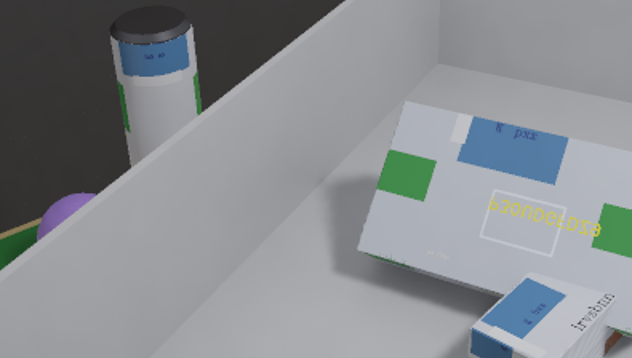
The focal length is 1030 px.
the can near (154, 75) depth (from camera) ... 65.3 centimetres
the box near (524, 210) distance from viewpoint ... 58.7 centimetres
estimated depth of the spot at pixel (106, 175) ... 113.8 centimetres
